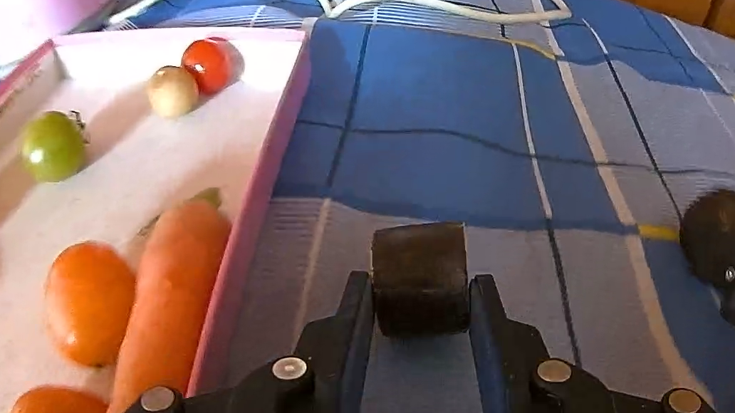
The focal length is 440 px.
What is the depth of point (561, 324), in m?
0.14
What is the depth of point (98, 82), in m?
0.21
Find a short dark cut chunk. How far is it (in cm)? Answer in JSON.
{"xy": [419, 280], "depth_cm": 11.5}
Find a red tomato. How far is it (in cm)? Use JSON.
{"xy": [207, 63], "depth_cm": 20.1}
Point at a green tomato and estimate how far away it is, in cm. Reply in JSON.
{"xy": [54, 147], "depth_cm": 14.1}
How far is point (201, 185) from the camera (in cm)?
16.5
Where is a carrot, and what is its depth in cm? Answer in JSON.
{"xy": [167, 302], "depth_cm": 9.6}
